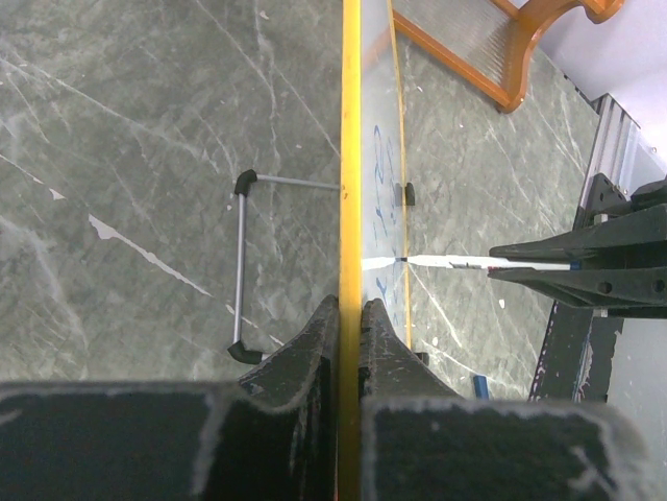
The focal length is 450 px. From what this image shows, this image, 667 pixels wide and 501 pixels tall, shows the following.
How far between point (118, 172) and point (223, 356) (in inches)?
6.13

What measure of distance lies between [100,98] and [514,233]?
43.8cm

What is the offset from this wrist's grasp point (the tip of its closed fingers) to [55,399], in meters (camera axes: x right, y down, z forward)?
(-0.029, -0.007, -0.113)

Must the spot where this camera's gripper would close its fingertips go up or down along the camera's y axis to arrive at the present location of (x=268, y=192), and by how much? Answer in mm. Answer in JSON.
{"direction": "up", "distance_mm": 68}

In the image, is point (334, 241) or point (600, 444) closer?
point (600, 444)

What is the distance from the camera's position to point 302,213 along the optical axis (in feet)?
1.322

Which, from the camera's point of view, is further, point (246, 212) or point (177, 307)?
point (246, 212)

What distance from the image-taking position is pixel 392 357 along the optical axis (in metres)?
0.093

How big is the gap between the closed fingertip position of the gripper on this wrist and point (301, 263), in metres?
0.244

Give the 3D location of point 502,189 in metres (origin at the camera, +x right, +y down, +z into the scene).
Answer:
(0.208, -0.075, 0.536)

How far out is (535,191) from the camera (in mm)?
564

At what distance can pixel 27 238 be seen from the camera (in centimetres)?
30.9

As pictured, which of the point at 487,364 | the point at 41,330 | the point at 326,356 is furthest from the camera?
the point at 487,364

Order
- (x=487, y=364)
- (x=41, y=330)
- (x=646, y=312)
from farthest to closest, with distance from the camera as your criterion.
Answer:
(x=487, y=364), (x=41, y=330), (x=646, y=312)

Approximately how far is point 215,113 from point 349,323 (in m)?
0.323

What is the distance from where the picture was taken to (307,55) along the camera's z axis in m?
0.454

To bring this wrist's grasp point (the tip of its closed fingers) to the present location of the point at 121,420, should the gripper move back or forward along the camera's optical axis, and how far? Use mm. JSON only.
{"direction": "back", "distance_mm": 115}

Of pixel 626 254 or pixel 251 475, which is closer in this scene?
pixel 251 475

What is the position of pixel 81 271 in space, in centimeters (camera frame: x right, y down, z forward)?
(-16.8, 1.4, 31.7)

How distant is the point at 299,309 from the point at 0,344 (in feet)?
0.641

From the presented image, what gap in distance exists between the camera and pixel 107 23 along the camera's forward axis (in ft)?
1.223

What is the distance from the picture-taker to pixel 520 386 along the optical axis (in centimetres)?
46.2

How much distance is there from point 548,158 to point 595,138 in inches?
5.64

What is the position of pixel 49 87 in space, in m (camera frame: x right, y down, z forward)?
(-0.203, -0.117, 0.341)

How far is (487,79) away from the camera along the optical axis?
55.0 centimetres

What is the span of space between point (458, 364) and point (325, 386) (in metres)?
0.388

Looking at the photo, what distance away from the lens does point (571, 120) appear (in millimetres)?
651
